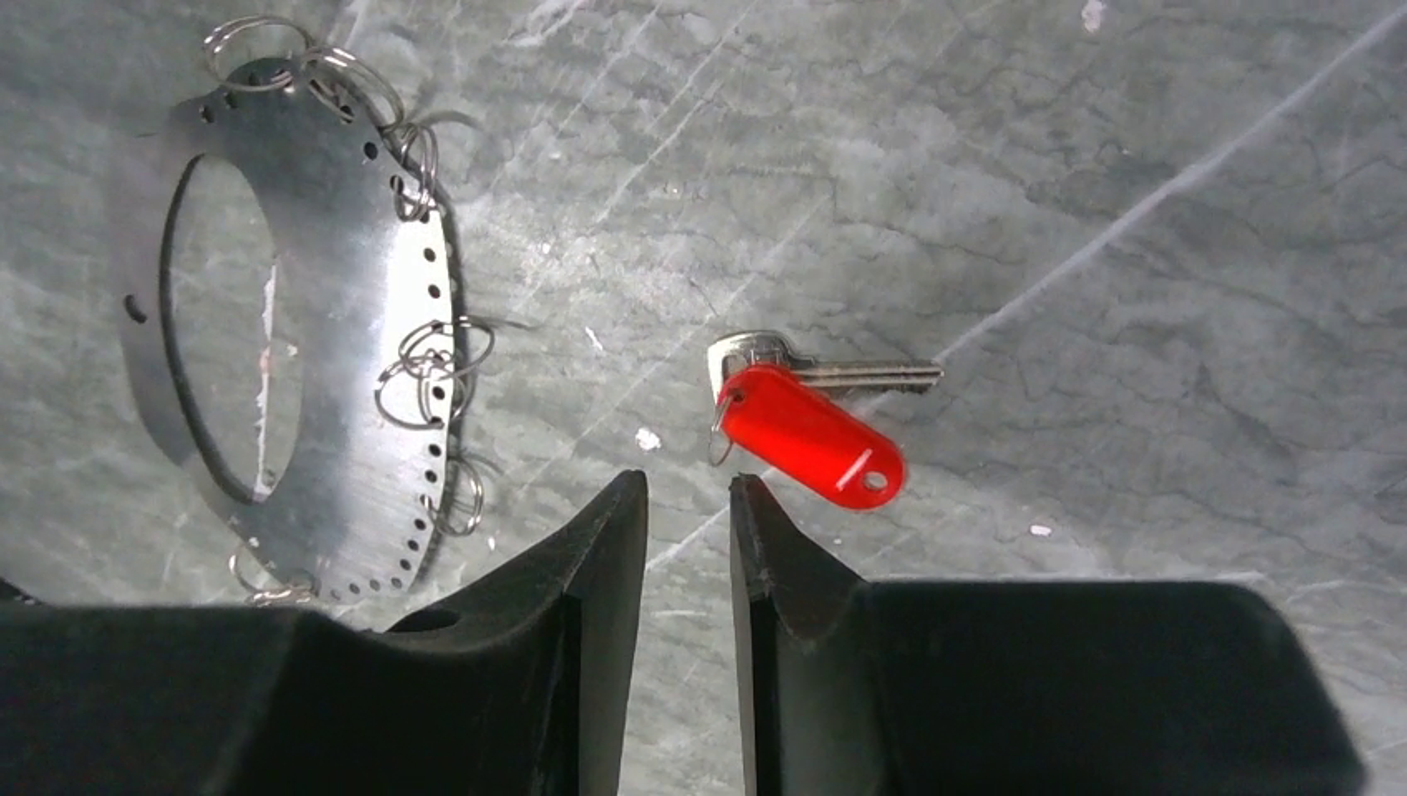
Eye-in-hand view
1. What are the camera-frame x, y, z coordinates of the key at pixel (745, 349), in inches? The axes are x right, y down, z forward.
(0.3, -0.4, 6.7)
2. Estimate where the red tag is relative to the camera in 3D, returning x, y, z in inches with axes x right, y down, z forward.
(0.6, 0.2, 6.6)
